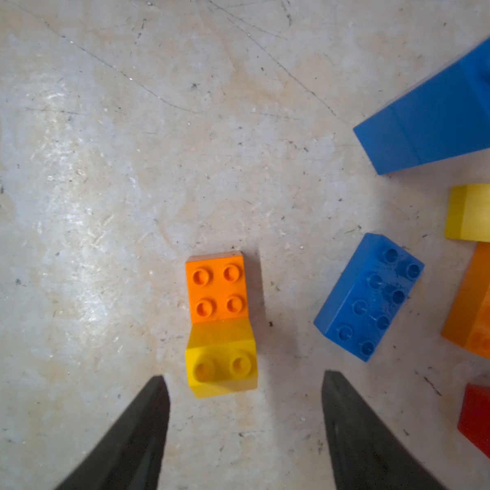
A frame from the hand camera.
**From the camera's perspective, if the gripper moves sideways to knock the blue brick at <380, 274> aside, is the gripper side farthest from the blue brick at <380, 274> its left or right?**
left

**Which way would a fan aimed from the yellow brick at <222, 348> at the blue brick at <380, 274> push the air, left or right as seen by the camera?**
right

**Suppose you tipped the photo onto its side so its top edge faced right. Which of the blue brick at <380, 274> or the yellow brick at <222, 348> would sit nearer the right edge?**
the blue brick

